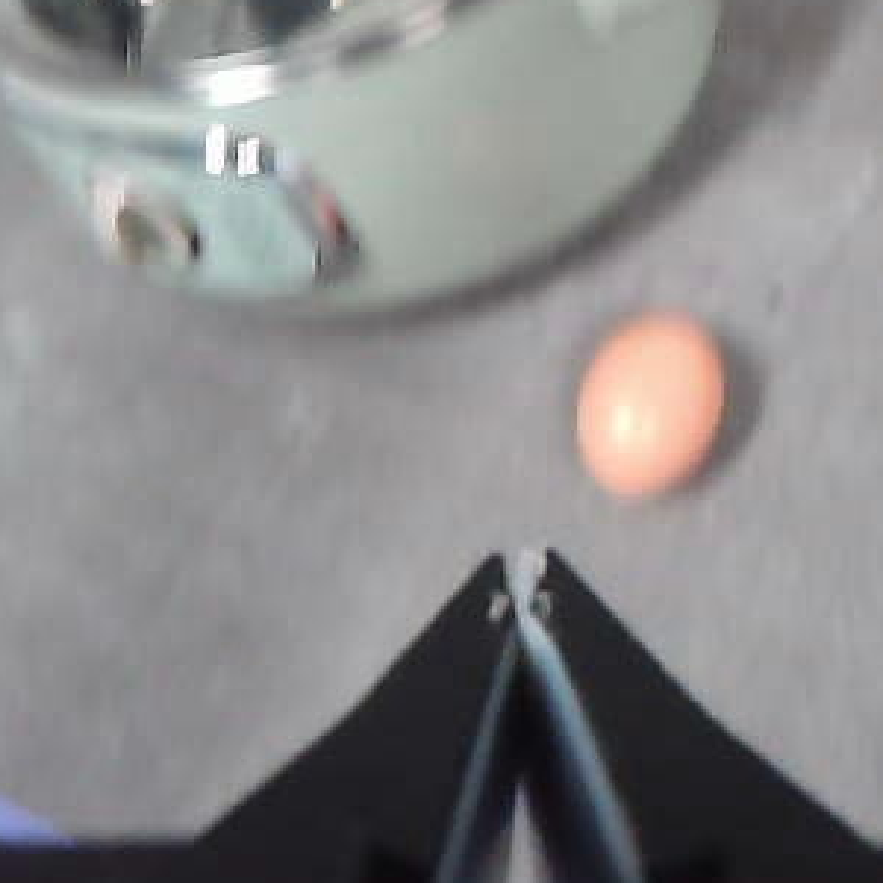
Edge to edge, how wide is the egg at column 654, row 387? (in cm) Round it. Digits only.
4
